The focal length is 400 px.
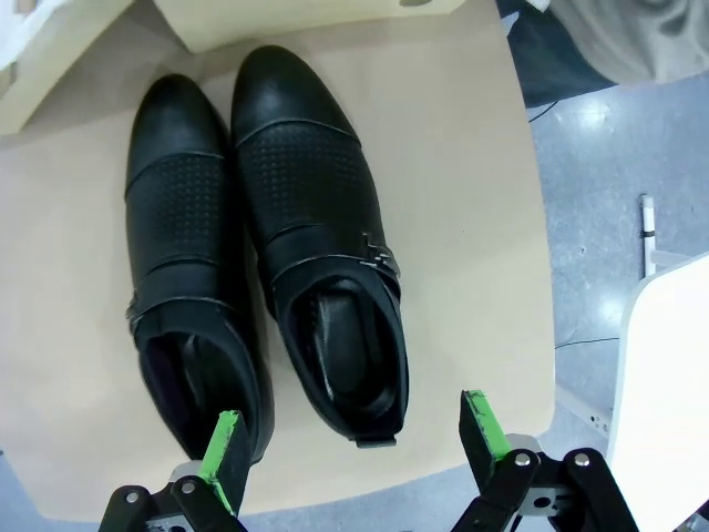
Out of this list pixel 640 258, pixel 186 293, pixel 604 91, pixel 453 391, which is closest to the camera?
pixel 186 293

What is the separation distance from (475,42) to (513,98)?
0.057 metres

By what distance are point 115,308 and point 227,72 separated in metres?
0.205

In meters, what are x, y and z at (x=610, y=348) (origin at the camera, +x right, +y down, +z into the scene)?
(1.069, 0.303, 1.414)

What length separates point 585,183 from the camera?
1.280 meters

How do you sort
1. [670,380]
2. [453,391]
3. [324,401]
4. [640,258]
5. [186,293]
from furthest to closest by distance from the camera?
[640,258] > [670,380] > [453,391] > [324,401] > [186,293]

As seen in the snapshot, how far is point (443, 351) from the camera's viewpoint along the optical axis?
32.7cm

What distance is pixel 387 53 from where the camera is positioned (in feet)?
0.916

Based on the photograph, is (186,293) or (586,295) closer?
(186,293)

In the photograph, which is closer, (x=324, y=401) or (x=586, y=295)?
(x=324, y=401)

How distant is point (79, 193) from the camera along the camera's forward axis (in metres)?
0.265

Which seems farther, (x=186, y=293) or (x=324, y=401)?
(x=324, y=401)

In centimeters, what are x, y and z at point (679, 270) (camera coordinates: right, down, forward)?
(38.1, -0.6, 35.9)

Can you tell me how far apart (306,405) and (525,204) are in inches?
9.81

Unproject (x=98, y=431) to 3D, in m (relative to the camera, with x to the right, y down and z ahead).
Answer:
(-0.237, 0.144, 0.300)

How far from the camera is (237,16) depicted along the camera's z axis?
0.214 m

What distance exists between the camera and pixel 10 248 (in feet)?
0.859

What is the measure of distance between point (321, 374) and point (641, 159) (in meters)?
1.689

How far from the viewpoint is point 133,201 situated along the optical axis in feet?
0.770

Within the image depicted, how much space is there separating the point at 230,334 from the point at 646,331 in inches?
16.64

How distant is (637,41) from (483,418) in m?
0.436

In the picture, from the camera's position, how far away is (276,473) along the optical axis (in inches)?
12.87

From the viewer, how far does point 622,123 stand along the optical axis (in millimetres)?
1263
